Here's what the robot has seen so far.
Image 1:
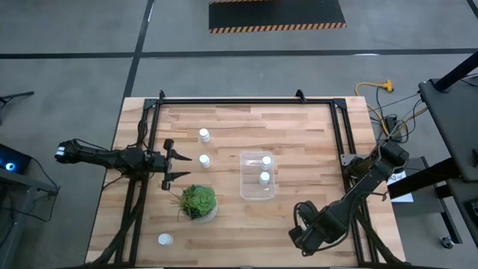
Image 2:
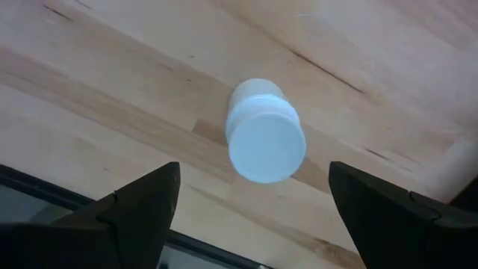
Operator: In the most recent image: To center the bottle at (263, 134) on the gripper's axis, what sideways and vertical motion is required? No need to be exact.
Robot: Jog 0 cm to the right and 2 cm up.
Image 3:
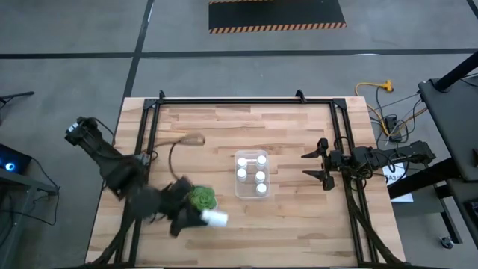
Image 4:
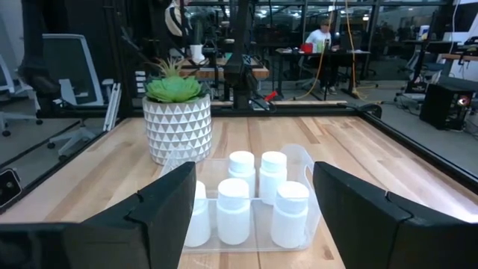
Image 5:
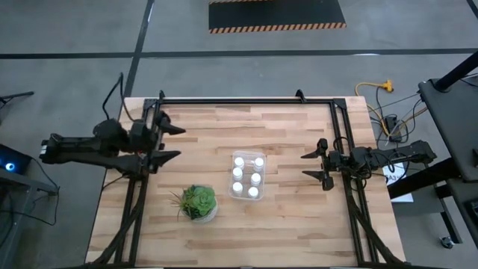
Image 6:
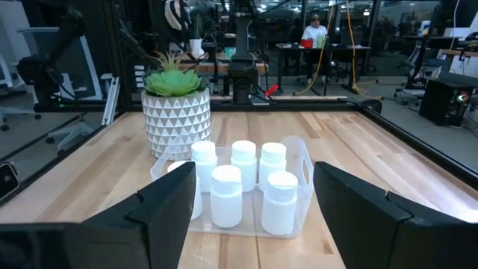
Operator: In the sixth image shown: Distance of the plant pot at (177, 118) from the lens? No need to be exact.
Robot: The plant pot at (177, 118) sits about 44 cm away.
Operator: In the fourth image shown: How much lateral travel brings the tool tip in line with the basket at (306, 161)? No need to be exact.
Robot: Just about 8 cm to the right.
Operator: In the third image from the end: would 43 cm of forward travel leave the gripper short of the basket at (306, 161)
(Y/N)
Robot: N.
